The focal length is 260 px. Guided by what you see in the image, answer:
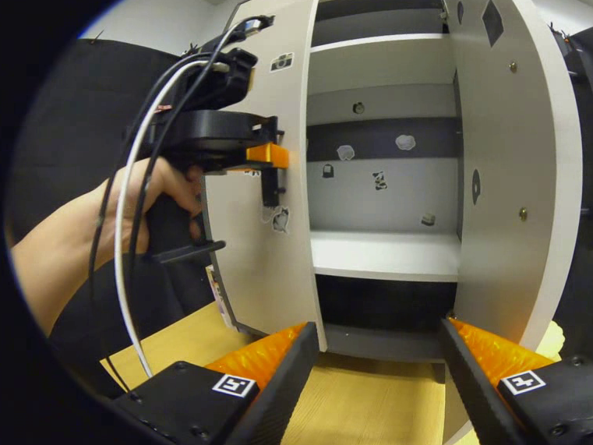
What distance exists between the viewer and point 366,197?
59.4 centimetres

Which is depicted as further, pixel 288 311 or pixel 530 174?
pixel 288 311

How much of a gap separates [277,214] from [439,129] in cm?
42.8

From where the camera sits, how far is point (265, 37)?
0.346 m

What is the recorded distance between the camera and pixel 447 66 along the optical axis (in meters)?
0.348

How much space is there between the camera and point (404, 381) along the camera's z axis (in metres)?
0.389

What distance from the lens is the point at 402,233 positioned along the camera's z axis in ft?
1.791

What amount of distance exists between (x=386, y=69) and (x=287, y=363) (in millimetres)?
584

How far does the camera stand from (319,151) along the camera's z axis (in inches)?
24.88

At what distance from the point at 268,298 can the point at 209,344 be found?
0.361 metres

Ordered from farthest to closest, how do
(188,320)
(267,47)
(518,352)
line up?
(188,320) > (267,47) > (518,352)

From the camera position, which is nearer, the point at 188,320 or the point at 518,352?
the point at 518,352

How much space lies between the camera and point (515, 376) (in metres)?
0.047

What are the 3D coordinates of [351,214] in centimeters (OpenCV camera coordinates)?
(13.8, -2.2, 62.4)

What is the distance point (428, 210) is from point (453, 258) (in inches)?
7.98

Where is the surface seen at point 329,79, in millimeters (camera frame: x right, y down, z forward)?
(51, -387, 511)

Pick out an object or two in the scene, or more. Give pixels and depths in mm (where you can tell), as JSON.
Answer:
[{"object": "dark band", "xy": [382, 140]}, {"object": "handle", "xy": [270, 188], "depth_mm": 332}, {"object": "wooden floor", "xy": [360, 425]}]

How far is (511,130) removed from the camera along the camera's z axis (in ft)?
0.318
